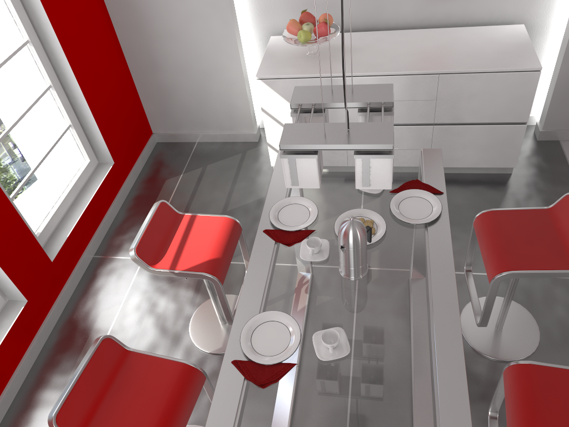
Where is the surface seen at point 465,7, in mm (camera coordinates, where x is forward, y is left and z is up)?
(3475, -1279, 1452)

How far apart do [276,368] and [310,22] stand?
8.31 ft

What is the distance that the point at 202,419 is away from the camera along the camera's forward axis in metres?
2.59

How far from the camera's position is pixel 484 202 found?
3.47m

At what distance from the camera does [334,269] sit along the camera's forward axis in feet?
6.30

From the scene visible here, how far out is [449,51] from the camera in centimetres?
327

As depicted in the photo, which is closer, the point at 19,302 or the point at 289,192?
the point at 289,192

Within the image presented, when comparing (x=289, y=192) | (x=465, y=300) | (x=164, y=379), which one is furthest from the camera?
(x=465, y=300)

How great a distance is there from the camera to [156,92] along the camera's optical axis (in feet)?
13.6

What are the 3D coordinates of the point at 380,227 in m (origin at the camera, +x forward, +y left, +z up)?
(2.04, -0.40, -0.06)

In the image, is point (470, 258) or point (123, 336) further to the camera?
point (123, 336)

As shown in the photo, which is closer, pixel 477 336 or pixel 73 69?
pixel 477 336

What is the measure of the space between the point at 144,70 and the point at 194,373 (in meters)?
2.82

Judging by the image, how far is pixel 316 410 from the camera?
5.02 feet

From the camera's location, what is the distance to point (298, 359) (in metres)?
1.66

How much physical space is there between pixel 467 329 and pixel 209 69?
2.67 m

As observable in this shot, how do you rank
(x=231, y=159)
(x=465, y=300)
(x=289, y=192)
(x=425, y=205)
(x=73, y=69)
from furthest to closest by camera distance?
(x=231, y=159)
(x=73, y=69)
(x=465, y=300)
(x=289, y=192)
(x=425, y=205)

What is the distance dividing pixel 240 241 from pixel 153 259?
503 mm

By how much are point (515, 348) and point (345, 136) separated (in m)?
1.96

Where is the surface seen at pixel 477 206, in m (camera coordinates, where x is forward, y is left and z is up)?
(3.45, -1.35, 0.05)

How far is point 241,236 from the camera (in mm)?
2676

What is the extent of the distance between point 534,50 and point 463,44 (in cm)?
44

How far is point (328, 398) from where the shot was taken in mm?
1554
